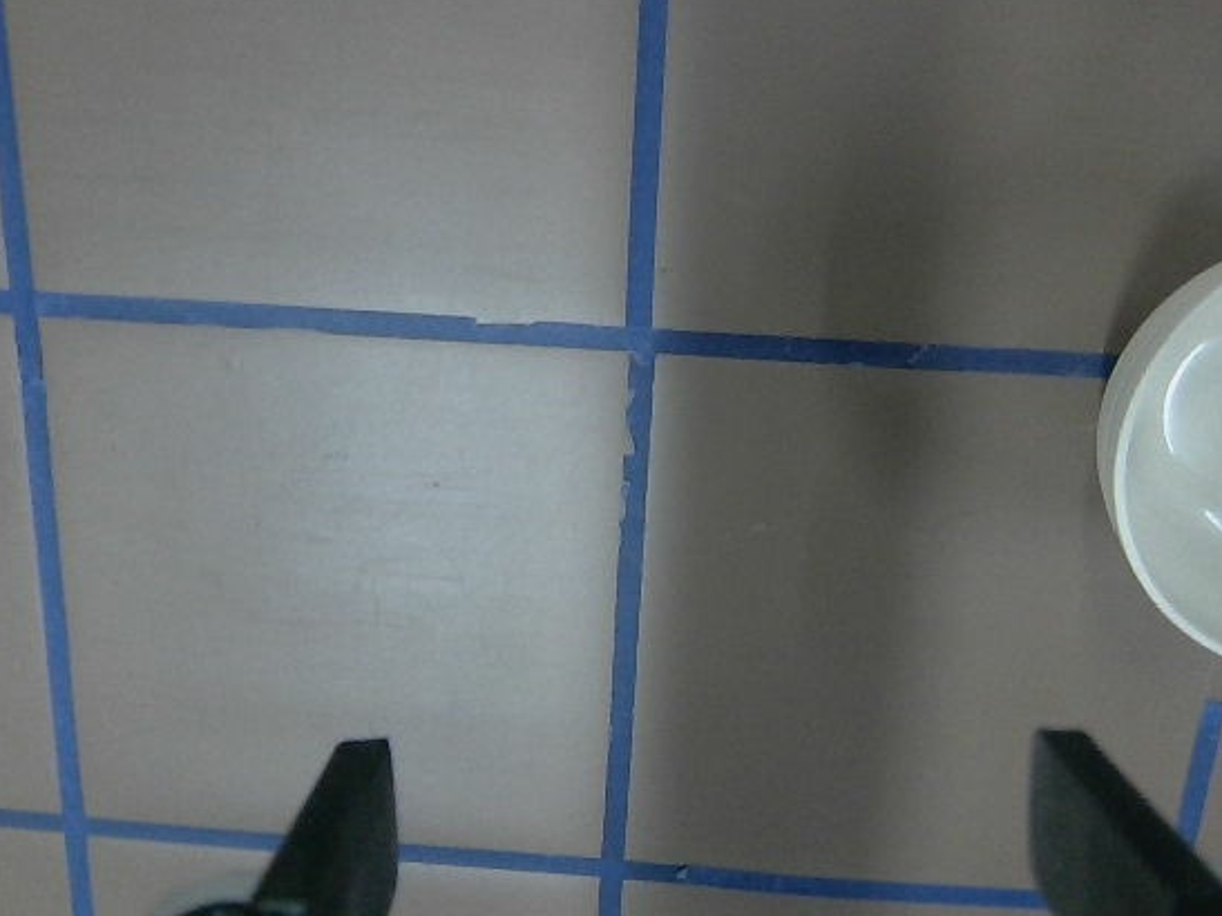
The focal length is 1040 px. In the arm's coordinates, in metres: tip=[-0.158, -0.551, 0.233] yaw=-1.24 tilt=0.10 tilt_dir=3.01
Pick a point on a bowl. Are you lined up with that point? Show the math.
Bowl: pixel (1216, 412)
Spot straight below the gripper: (688, 405)
Error right in the picture ~ 0.198 m
Error up in the picture ~ -0.005 m
Picture right, in the arm's axes = (cos(yaw), sin(yaw)) = (cos(-1.24), sin(-1.24)) = (0.325, -0.946)
Picture up, in the arm's axes = (-sin(yaw), cos(yaw)) = (0.946, 0.325)
Move = error right * picture right + error up * picture up = 0.198 * (0.325, -0.946) + (-0.005) * (0.946, 0.325) = (0.060, -0.189) m
Target = tip + move = (-0.158, -0.551) + (0.060, -0.189) = (-0.098, -0.740) m
Length of the move = sqrt(0.060**2 + (-0.189)**2) = 0.198 m
Lined up (within 0.02 m)? 0.198 >= 0.02, so no
